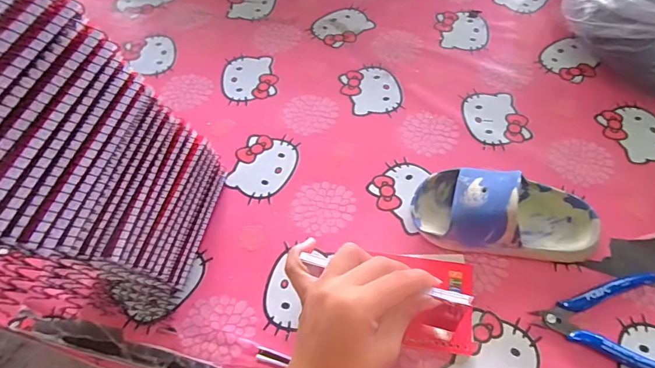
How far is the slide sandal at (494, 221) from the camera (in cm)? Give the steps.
Opposite edges: (411, 202), (600, 223)
Actual span: about 18.4 cm
Apparent span = sqrt((600 - 411)^2 + (223 - 202)^2) = 190 px
Focal length: about 400 px
Distance = focal length * actual span / apparent span = 400 * 18.4 / 190 = 38.7 cm
